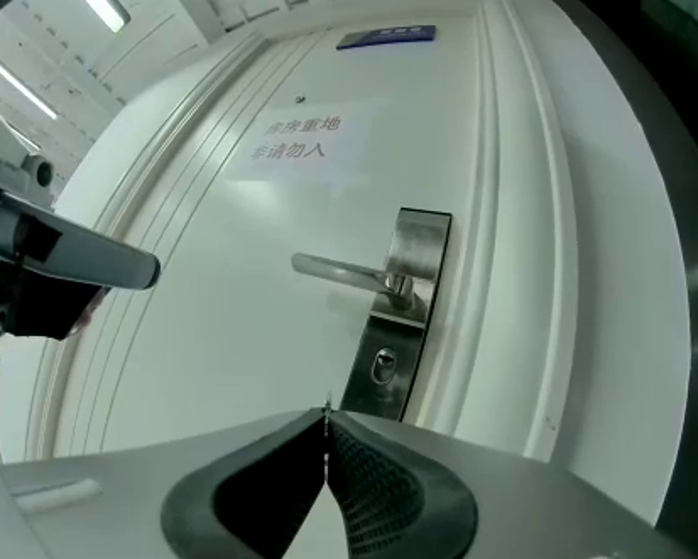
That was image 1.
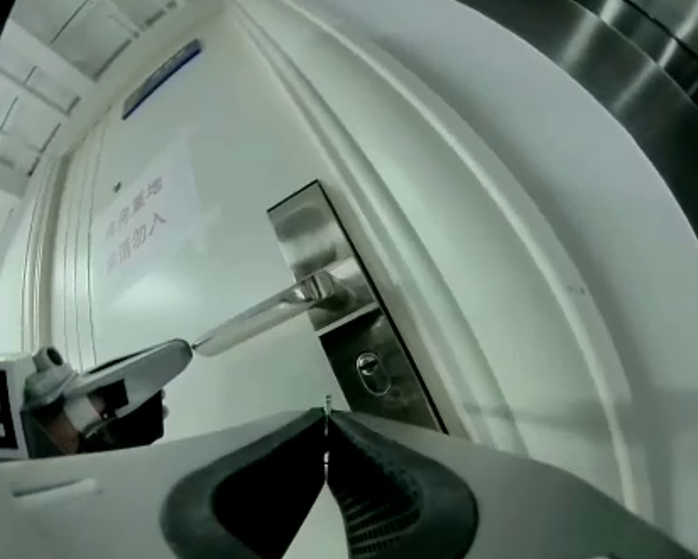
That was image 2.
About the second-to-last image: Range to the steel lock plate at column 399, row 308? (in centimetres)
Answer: Roughly 28.9 centimeters.
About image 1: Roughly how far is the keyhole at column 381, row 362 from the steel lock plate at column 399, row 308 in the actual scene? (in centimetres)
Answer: The distance is about 6.5 centimeters.
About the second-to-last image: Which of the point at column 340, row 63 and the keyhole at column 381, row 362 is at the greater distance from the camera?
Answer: The more distant is the point at column 340, row 63.
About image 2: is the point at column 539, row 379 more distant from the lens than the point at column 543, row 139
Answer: No.
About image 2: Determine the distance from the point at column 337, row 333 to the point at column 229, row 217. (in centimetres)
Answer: approx 20.9 centimeters
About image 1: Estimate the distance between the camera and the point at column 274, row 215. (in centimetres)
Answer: The depth is 41.2 centimeters.
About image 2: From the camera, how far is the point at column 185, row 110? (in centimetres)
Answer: I'd estimate 40.8 centimeters.
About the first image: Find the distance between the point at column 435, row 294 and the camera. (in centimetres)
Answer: The point at column 435, row 294 sits about 28.7 centimeters away.
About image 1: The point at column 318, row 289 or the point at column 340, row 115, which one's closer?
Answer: The point at column 318, row 289.
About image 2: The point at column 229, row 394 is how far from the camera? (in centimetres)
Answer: Looks like 25.3 centimeters.
